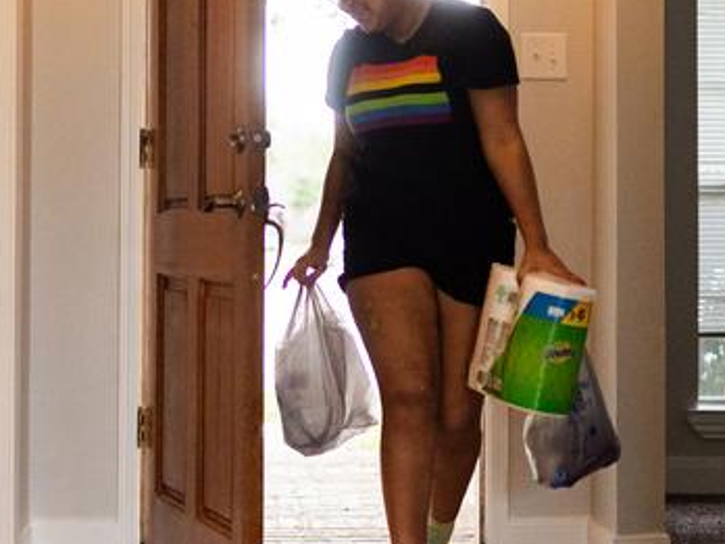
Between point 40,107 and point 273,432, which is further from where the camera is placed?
point 273,432

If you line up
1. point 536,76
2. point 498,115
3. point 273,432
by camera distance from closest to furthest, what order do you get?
point 498,115 → point 536,76 → point 273,432

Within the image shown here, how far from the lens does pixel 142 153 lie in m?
4.11

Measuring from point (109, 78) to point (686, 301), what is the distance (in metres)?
2.05

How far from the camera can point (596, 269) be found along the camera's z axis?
13.5 feet

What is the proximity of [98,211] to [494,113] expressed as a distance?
113 cm

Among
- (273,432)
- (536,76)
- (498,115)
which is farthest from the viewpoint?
(273,432)

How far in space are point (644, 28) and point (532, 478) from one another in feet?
3.85

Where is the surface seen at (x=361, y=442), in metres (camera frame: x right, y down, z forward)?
(0.00, 0.71, 6.94)

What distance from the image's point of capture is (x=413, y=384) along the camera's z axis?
3.51 metres

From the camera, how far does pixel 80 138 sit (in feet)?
13.5

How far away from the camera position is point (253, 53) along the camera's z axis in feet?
11.1

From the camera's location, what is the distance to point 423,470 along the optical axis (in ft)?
11.6

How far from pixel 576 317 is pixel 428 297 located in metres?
0.41

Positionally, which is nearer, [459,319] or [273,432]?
[459,319]

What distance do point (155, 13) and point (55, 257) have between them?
2.17 ft

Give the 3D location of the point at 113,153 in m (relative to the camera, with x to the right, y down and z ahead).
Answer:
(-0.63, -0.30, 4.11)

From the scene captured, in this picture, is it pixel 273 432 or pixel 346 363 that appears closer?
pixel 346 363

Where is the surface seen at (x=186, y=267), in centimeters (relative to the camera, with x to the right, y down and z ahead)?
(-40, -1, 376)

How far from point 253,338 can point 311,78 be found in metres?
5.98

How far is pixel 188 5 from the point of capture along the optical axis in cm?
379

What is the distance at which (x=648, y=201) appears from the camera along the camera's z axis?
13.0ft

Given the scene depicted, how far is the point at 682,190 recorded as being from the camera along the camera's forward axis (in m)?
5.15
